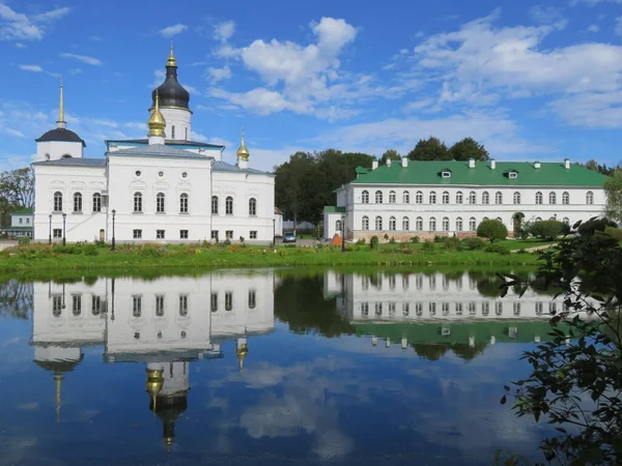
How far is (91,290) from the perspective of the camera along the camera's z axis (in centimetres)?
1823

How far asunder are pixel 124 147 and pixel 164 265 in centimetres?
2265

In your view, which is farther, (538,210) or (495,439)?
(538,210)

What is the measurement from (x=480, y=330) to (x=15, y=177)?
6815 centimetres

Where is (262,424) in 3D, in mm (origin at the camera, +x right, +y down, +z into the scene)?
(-581, 2307, 6465)

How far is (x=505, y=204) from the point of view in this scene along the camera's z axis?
4931 cm

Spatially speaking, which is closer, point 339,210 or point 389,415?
point 389,415

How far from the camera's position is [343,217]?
46.2 meters

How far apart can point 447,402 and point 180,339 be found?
573 centimetres

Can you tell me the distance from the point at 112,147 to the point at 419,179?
88.0ft

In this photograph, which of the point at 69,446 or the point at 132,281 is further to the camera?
the point at 132,281

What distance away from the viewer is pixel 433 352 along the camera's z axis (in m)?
9.88

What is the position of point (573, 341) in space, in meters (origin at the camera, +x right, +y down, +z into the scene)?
(4.81, 1.98, 9.81)

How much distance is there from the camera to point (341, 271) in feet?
86.8

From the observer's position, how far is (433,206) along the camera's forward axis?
48.7 meters

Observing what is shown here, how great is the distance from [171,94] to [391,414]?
4488 cm

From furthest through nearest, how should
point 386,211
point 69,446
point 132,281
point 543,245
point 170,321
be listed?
point 386,211 → point 543,245 → point 132,281 → point 170,321 → point 69,446

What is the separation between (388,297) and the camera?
17.3 metres

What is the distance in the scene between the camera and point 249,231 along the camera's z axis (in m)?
42.4

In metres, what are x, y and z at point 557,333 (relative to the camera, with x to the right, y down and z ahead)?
(1.75, 0.72, 3.82)

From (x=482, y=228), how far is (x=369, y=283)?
2265cm

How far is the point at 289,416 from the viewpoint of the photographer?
22.0 feet

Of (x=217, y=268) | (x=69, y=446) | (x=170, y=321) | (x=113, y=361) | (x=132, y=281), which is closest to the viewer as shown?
(x=69, y=446)
